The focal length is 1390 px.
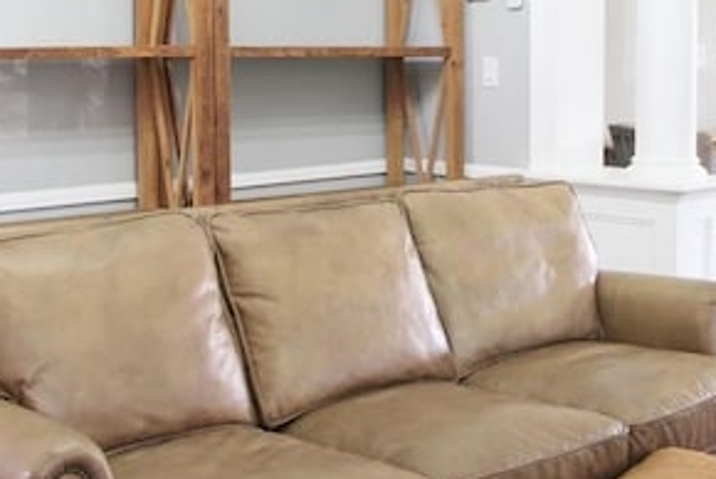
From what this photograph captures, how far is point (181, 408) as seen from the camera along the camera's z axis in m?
2.81

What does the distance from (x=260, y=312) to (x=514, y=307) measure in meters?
0.78

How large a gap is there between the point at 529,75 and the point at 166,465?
3044 mm

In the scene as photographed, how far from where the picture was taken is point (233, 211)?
312cm

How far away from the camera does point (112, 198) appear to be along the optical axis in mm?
4935

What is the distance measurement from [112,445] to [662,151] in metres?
2.83

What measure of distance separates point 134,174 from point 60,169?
286 mm

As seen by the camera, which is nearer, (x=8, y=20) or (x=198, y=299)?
(x=198, y=299)

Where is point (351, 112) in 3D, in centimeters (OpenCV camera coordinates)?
(-2, -52, 563)

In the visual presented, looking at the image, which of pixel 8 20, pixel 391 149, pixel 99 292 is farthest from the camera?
pixel 391 149

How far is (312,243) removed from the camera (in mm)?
3135

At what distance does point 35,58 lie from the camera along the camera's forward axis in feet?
14.2

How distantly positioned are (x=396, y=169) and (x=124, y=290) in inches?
119

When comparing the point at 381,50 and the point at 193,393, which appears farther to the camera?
the point at 381,50

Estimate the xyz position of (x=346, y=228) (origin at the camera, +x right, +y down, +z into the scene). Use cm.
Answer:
(-2, -3, 323)

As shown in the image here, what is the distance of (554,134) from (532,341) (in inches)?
73.9

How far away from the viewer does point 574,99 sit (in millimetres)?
5291

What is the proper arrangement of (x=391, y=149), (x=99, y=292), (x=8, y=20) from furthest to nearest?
(x=391, y=149) → (x=8, y=20) → (x=99, y=292)

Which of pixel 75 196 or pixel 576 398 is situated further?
pixel 75 196

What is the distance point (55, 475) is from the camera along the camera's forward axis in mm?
2199

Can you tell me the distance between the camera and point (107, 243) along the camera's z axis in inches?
112

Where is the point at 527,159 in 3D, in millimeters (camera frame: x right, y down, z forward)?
(654, -309, 5338)

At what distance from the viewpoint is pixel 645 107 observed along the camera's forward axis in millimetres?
4985
